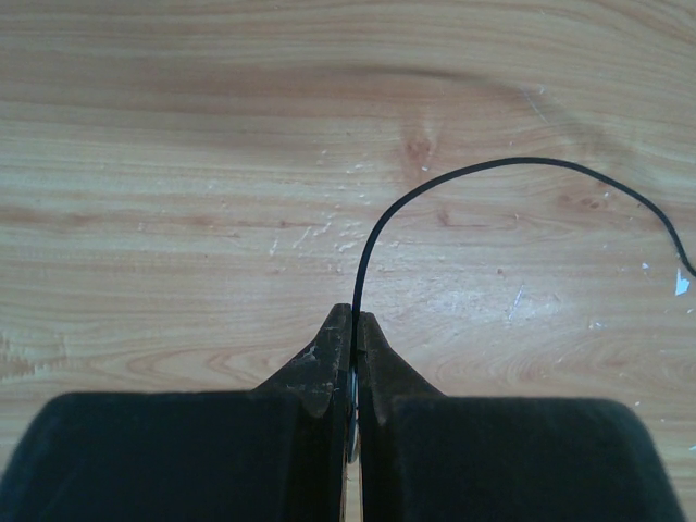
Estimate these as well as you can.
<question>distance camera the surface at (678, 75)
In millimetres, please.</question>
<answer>That's 184 millimetres.</answer>
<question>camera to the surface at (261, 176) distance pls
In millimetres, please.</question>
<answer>It's 191 millimetres away.</answer>
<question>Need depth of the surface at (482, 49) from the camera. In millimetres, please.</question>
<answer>174 millimetres from the camera.</answer>
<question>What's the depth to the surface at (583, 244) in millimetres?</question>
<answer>About 217 millimetres from the camera.</answer>
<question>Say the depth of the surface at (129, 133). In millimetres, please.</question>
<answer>I'd estimate 179 millimetres.</answer>
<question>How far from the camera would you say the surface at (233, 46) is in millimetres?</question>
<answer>167 millimetres.</answer>
